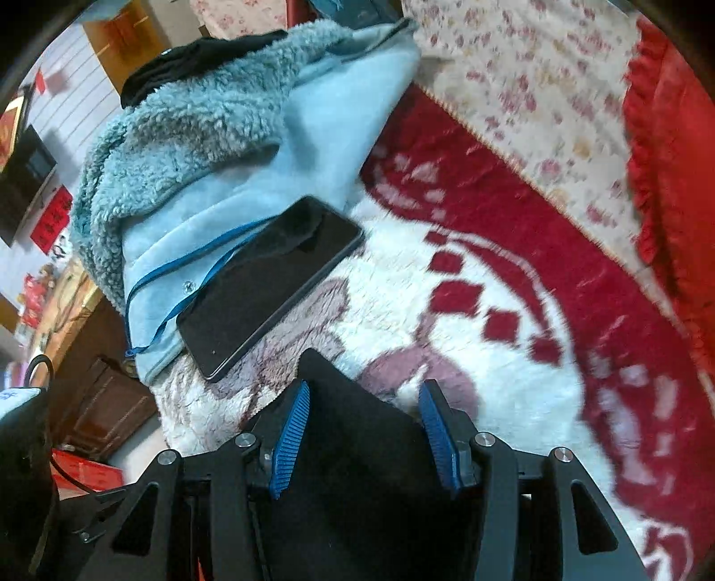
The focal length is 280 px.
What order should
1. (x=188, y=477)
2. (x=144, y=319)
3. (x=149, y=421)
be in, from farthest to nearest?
(x=149, y=421) → (x=144, y=319) → (x=188, y=477)

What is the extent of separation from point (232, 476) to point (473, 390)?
0.357 feet

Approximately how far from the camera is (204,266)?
0.205 meters

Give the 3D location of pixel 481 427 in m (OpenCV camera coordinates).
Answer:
(0.056, 0.051, 0.110)

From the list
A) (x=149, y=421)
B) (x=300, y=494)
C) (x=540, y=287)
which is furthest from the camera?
(x=149, y=421)

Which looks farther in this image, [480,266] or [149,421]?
[149,421]

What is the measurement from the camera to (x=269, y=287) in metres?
0.187

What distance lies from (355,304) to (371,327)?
1.9 cm

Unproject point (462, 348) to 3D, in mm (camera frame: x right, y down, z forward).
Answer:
(53, 17, 136)

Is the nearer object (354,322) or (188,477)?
(188,477)

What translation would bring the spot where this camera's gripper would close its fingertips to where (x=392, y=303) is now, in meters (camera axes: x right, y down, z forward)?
(0.018, -0.044, 0.033)

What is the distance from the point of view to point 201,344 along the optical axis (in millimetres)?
180

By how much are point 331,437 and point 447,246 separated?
14.4cm

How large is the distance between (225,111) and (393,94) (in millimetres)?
158

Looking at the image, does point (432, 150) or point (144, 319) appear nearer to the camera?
point (144, 319)

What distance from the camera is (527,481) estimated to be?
0.060 metres

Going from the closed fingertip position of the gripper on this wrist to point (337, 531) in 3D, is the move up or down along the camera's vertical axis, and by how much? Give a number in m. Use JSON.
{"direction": "down", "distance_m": 0.049}

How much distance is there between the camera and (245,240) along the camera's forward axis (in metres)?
0.213

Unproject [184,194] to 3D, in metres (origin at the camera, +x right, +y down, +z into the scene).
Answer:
(-0.152, -0.106, 0.186)

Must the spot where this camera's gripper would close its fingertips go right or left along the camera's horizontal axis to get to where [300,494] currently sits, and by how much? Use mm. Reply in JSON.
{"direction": "left", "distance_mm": 26}

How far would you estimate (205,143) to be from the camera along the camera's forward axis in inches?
6.62

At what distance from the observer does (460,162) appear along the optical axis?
8.43 inches

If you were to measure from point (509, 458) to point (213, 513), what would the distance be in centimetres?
8.1

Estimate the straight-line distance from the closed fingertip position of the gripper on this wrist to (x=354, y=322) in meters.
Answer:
0.046

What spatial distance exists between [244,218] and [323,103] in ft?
0.431

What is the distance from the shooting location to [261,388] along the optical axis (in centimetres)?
15.1

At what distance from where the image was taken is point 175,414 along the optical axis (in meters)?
0.171
